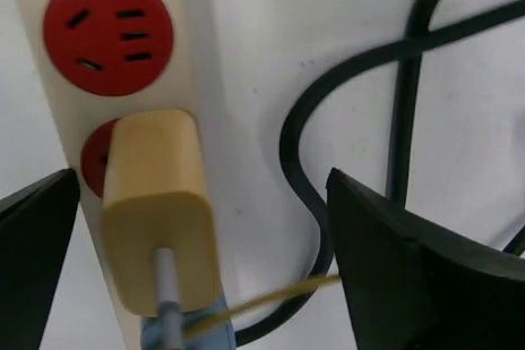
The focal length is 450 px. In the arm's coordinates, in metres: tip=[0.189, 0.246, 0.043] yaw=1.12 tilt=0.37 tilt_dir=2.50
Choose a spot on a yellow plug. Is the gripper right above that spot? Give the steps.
Yellow plug: pixel (157, 207)
Where the gripper would land: (199, 181)
Gap right in the image: about -0.011 m
Gap up in the image: about 0.020 m, after correcting for the viewing angle (in raw pixels, the point is below the landing spot)
Image right, in the arm's axes = (cos(yaw), sin(yaw)) = (cos(1.12), sin(1.12)) = (0.436, 0.900)
Image up, in the arm's axes = (-sin(yaw), cos(yaw)) = (-0.900, 0.436)
Move = gap right * image right + gap up * image up = -0.011 * (0.436, 0.900) + 0.020 * (-0.900, 0.436) = (-0.023, -0.001) m
New position = tip + move = (0.189, 0.246) + (-0.023, -0.001) = (0.166, 0.245) m
Distance to move = sqrt((-0.023)^2 + (-0.001)^2) = 0.023 m
Lined up (within 0.02 m)? 0.023 >= 0.02, so no
